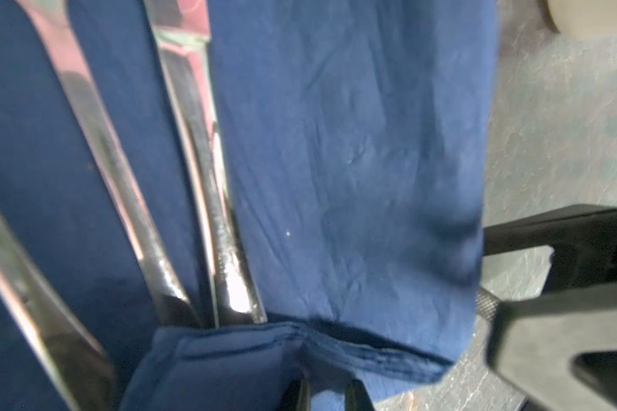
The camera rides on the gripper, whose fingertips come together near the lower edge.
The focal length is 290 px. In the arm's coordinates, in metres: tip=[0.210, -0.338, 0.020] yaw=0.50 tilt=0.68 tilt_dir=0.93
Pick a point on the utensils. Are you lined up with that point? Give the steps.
Utensils: pixel (228, 249)
Where the gripper would land, going straight down: (315, 391)
Offset right in the picture ≈ -0.026 m
Offset up in the picture ≈ 0.049 m
Picture right, in the arm's axes = (cos(yaw), sin(yaw)) = (cos(0.50), sin(0.50)) = (0.878, 0.479)
Picture up, in the arm's axes = (-sin(yaw), cos(yaw)) = (-0.479, 0.878)
Move = offset right · picture right + offset up · picture up = -0.026 · (0.878, 0.479) + 0.049 · (-0.479, 0.878) = (-0.046, 0.031) m
New position = tip + move = (0.210, -0.338) + (-0.046, 0.031) = (0.164, -0.307) m
Distance to move = √((-0.046)² + 0.031²) = 0.055 m
Lined up (within 0.02 m)? 0.055 ≥ 0.02, so no
